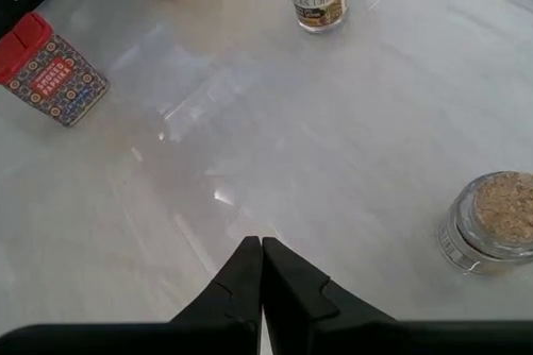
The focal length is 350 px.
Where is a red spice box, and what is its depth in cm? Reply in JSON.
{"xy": [36, 65], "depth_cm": 29.2}
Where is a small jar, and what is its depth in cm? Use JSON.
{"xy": [502, 226], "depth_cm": 13.9}
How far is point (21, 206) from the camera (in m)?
0.342
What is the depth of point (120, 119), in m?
0.333
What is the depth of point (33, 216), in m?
0.331
